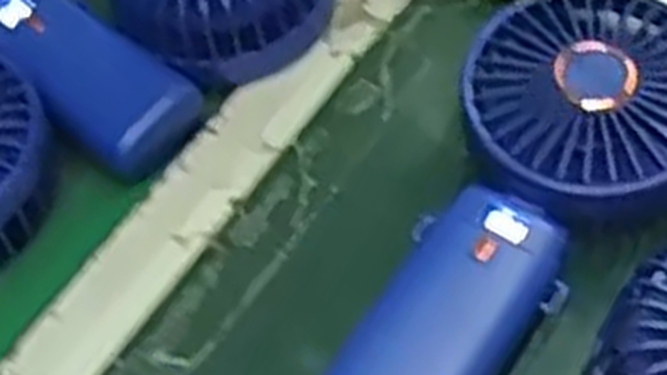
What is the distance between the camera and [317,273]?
1.509ft

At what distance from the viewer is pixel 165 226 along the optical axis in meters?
0.483

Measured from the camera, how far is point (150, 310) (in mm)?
456

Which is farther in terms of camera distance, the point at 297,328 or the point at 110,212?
the point at 110,212

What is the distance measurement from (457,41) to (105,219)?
0.152 m

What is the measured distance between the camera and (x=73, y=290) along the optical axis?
1.538 ft

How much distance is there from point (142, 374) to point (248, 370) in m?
0.035

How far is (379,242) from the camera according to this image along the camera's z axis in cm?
46.5

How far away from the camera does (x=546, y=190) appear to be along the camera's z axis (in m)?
0.435

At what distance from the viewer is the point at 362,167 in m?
0.485

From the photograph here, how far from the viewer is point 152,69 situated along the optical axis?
505mm

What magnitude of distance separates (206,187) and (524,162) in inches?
4.74

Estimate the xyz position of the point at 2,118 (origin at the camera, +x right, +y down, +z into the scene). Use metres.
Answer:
(-0.117, -0.024, 0.476)

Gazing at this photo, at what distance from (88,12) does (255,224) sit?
11.5 cm

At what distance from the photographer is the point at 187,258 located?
1.542ft

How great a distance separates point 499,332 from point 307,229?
8.8 cm

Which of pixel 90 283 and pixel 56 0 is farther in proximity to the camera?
pixel 56 0

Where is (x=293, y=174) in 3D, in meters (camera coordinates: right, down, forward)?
(-0.014, -0.005, 0.485)

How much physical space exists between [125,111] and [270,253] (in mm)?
79

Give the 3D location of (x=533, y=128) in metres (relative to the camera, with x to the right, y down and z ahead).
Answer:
(0.067, -0.020, 0.449)

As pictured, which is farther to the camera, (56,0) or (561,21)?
(56,0)

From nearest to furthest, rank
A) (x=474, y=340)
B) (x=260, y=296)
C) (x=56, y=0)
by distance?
(x=474, y=340) → (x=260, y=296) → (x=56, y=0)

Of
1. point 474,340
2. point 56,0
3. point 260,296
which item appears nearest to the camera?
point 474,340
